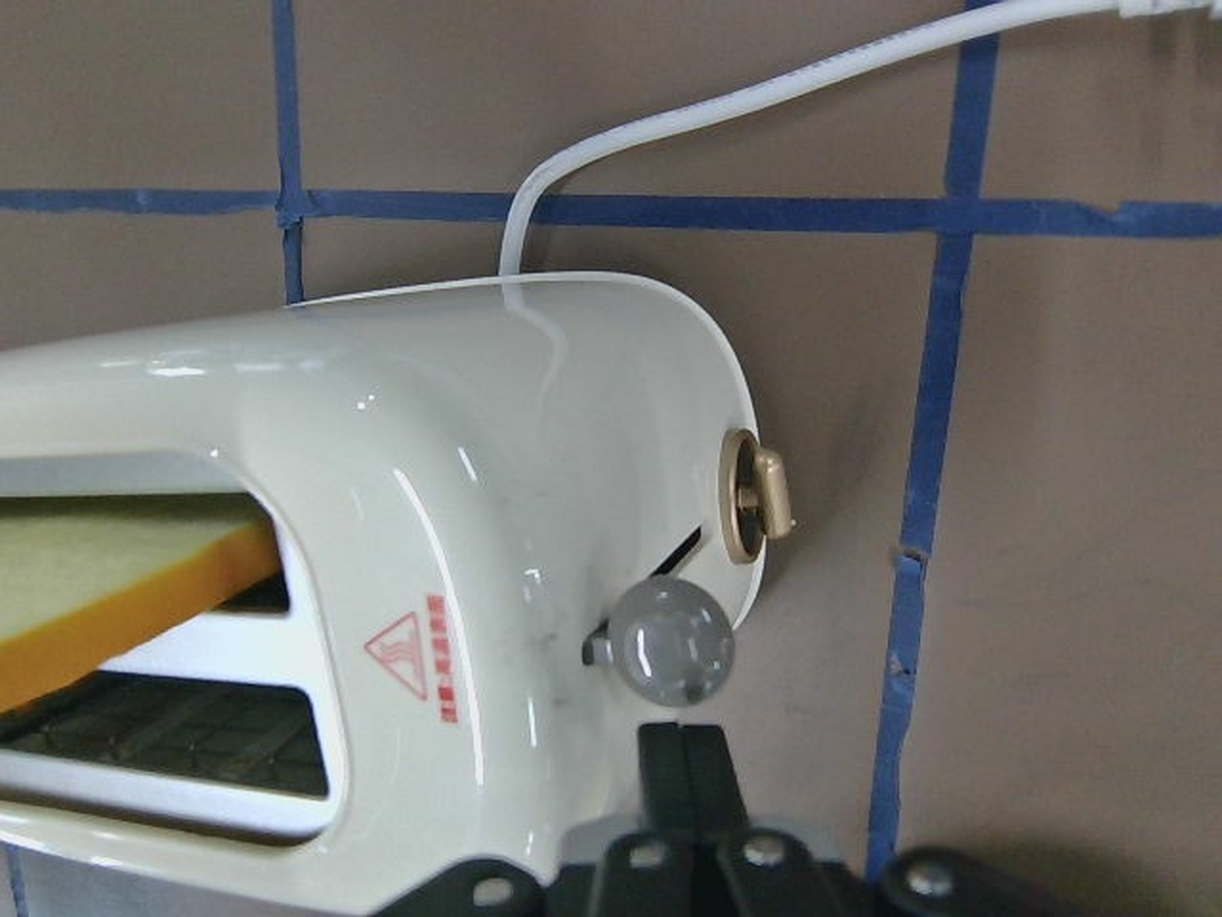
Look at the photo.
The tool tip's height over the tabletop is 15.0 cm.
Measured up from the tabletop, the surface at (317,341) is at 14.9 cm.
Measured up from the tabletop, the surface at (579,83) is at 0.0 cm.
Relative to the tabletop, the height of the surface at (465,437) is 15.3 cm.
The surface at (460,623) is 16.2 cm above the tabletop.
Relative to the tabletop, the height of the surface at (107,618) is 17.9 cm.
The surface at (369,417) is 15.8 cm above the tabletop.
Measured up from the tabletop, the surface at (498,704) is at 16.1 cm.
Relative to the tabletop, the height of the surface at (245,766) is 14.9 cm.
